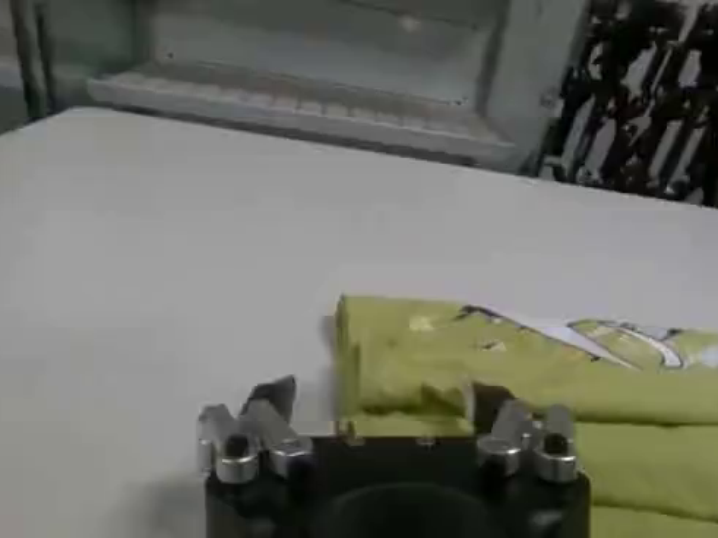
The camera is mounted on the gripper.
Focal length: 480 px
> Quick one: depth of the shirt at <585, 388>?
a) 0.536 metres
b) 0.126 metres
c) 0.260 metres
c
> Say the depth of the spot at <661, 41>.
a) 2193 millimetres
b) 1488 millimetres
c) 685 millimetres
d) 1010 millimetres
d
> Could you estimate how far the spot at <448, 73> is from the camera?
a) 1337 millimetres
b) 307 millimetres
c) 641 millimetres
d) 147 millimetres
a
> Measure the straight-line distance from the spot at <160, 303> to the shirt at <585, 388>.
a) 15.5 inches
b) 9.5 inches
b
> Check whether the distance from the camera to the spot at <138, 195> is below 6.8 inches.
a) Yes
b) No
b
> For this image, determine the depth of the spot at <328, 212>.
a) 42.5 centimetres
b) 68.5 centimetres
a
